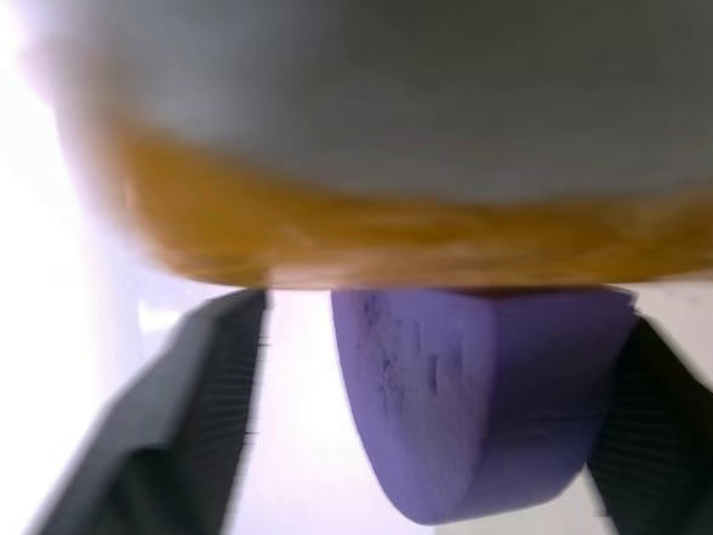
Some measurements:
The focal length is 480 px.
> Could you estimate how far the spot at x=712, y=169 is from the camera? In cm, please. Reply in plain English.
In camera coordinates, the spot at x=712, y=169 has a depth of 5.2 cm.
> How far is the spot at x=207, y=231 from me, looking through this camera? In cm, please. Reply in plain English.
The range from the camera to the spot at x=207, y=231 is 6.7 cm.
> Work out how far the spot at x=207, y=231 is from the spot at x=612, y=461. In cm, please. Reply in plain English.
The segment joining the spot at x=207, y=231 and the spot at x=612, y=461 has a length of 7.0 cm.
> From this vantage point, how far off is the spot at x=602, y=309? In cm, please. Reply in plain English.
The estimated depth of the spot at x=602, y=309 from the camera is 6.7 cm.
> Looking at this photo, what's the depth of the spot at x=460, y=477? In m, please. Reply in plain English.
The z-distance from the camera to the spot at x=460, y=477 is 0.075 m.
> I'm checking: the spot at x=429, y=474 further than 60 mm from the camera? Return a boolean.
true
